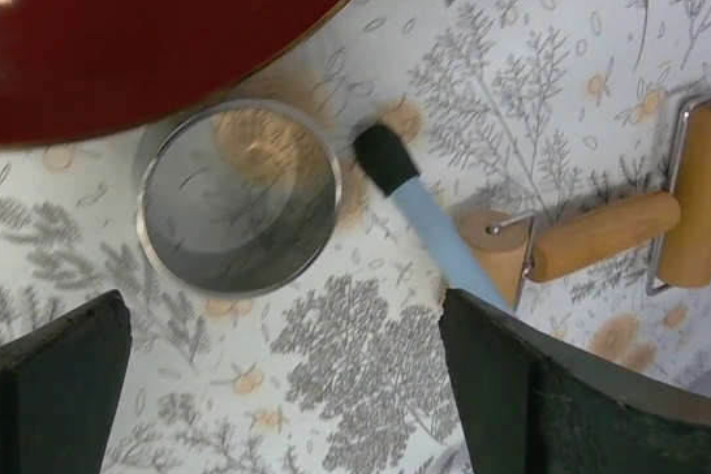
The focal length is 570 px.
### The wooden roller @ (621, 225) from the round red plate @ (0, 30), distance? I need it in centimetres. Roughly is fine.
Around 28 centimetres.

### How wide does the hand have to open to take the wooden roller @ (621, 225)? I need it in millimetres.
Around 24 millimetres.

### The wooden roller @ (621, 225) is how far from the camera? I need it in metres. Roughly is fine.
Around 0.28 metres.

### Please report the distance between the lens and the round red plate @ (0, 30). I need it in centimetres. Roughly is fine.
Around 17 centimetres.

